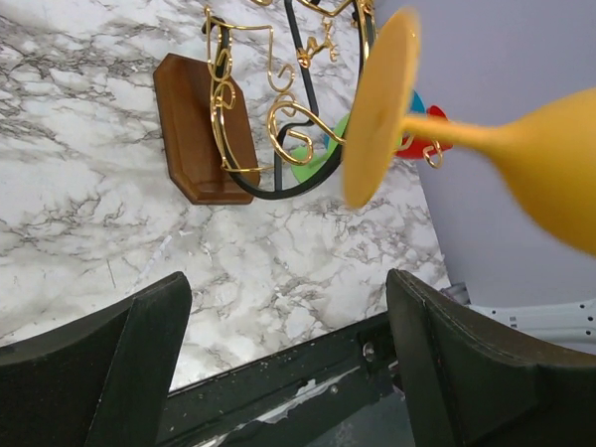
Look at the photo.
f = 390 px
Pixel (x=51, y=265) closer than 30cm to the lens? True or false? false
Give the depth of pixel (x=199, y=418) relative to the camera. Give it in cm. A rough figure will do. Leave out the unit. 43
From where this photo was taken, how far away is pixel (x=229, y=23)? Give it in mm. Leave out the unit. 643
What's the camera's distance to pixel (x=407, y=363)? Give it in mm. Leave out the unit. 121
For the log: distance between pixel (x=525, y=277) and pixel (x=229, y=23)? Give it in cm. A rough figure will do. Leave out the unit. 75
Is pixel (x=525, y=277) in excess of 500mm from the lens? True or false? true
